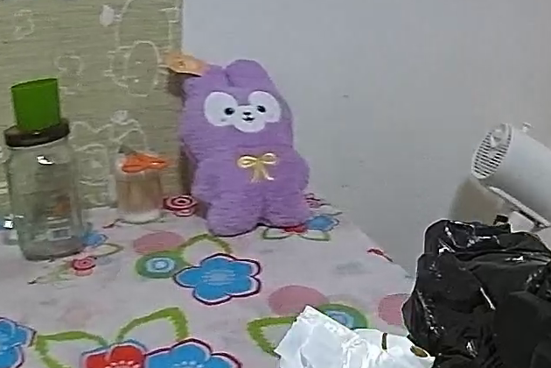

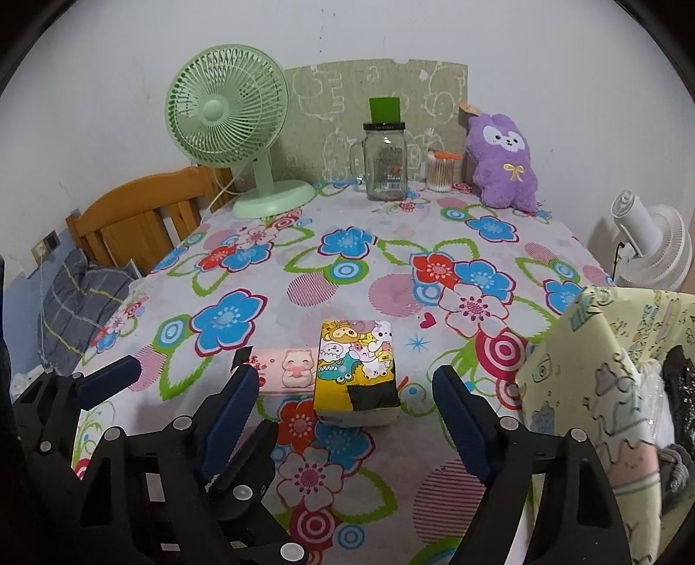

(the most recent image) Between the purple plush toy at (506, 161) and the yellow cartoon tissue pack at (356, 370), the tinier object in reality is the yellow cartoon tissue pack.
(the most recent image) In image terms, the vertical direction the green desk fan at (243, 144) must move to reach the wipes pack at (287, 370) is down.
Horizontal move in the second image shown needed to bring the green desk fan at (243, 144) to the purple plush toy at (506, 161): right.
